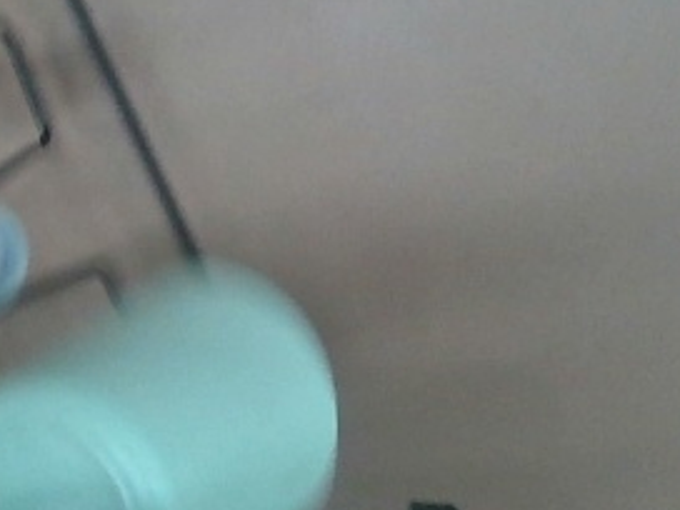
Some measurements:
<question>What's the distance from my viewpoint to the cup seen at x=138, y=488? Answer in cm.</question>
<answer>Roughly 18.9 cm</answer>
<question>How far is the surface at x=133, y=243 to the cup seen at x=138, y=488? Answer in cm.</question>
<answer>Roughly 15.9 cm</answer>
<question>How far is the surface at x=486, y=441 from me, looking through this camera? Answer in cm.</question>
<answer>Roughly 34.8 cm</answer>
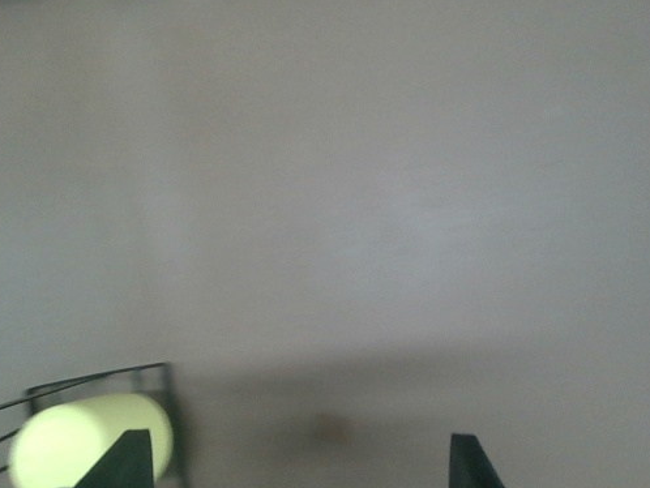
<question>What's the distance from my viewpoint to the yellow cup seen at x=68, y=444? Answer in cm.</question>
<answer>Roughly 30.5 cm</answer>
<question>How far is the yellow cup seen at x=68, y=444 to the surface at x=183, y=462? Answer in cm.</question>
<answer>Roughly 15.1 cm</answer>
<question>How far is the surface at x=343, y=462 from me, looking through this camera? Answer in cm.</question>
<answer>Roughly 41.9 cm</answer>
